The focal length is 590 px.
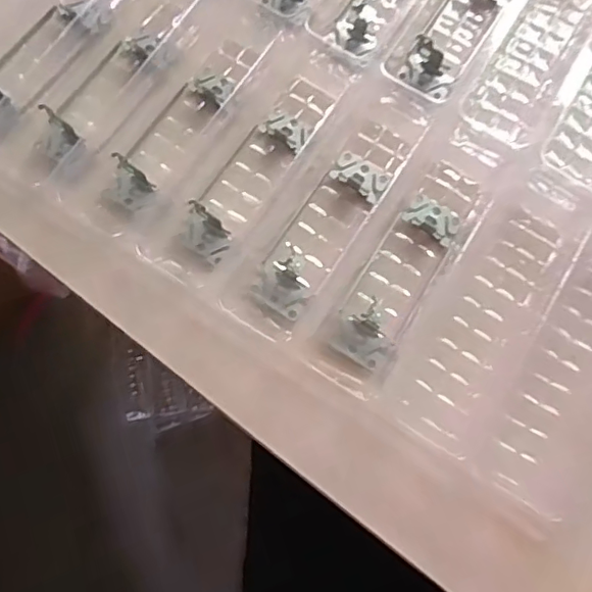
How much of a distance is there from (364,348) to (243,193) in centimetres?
11.5

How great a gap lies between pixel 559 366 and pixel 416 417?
87 millimetres

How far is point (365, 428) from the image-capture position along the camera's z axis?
0.320 m

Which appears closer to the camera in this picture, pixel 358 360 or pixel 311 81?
pixel 358 360

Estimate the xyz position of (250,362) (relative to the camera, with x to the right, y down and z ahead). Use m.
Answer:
(-0.025, 0.036, 0.324)

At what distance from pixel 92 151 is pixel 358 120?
16.2cm

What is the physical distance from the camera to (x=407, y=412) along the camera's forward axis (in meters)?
0.323

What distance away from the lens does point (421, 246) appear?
34.4cm

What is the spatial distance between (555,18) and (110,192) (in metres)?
0.306

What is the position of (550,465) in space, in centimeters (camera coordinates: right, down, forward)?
(13.6, 9.0, 32.1)

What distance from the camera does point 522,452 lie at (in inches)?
12.68

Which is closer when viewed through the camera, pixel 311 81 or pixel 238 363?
pixel 238 363

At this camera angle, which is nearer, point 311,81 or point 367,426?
point 367,426

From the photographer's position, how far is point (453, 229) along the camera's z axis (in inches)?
13.67

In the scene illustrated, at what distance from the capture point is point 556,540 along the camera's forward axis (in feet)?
1.023

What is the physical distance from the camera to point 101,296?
0.325 meters

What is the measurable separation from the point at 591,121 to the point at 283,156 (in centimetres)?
19.6

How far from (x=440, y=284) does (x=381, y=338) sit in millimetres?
47

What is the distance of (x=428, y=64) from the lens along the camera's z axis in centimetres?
36.8

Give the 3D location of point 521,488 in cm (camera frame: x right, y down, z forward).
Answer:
(11.8, 10.0, 31.6)

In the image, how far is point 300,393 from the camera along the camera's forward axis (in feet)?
1.057
